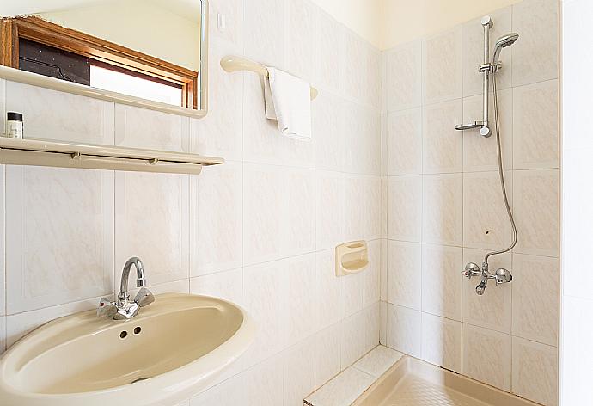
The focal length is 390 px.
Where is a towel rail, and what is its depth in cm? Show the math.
Pixel: (250, 67)
Opposite edges: (222, 58), (318, 92)
Apparent span = sqrt((318 - 222)**2 + (92 - 58)**2) = 102 px
Real span ~ 30.1 cm
Depth = focal length * real span / apparent span = 390 * 30.1 / 102 = 115.1 cm
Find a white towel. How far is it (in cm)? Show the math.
Pixel: (289, 103)
Opposite edges: (274, 68), (302, 139)
Apparent span = sqrt((302 - 274)**2 + (139 - 68)**2) = 76 px
Real span ~ 25.5 cm
Depth = focal length * real span / apparent span = 390 * 25.5 / 76 = 130.9 cm
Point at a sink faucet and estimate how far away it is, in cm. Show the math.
Pixel: (124, 295)
Opposite edges: (113, 318), (143, 267)
Apparent span = sqrt((143 - 113)**2 + (318 - 267)**2) = 59 px
Real span ~ 14.4 cm
Depth = focal length * real span / apparent span = 390 * 14.4 / 59 = 95.2 cm
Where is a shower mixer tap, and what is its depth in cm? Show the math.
Pixel: (486, 275)
Opposite edges: (463, 273), (512, 279)
Apparent span = sqrt((512 - 463)**2 + (279 - 273)**2) = 49 px
Real span ~ 19.1 cm
Depth = focal length * real span / apparent span = 390 * 19.1 / 49 = 152.0 cm
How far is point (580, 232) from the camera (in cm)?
90.5
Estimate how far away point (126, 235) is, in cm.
100.2
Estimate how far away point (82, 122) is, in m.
0.935
